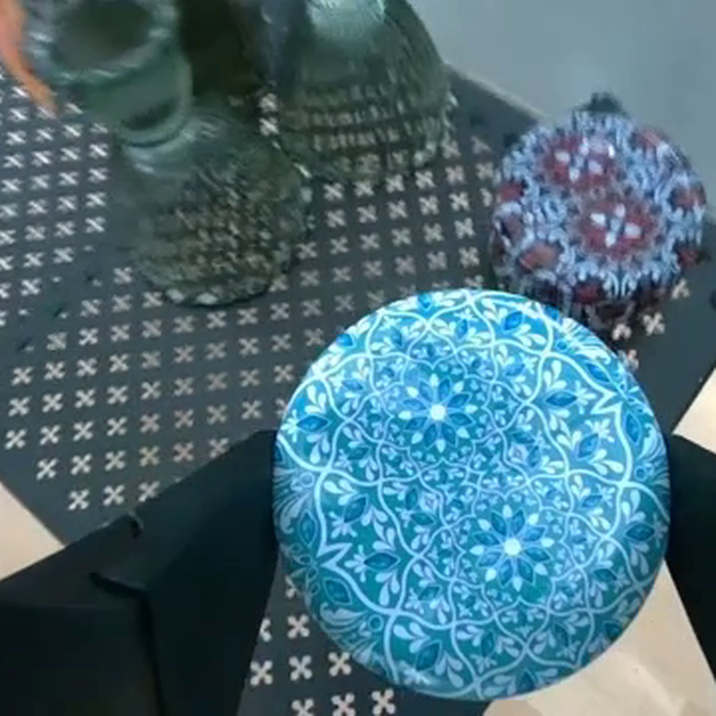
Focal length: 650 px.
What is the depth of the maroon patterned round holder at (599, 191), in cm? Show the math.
Physical size ~ 6.1 cm
Edge pixels: (499, 171), (692, 261)
Apparent size = sqrt((692 - 499)**2 + (261 - 171)**2) = 213 px
Distance = focal length * physical size / apparent size = 650 * 6.1 / 213 = 18.6 cm
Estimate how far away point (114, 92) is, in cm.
15.2
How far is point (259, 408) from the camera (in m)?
0.214
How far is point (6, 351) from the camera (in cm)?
22.5
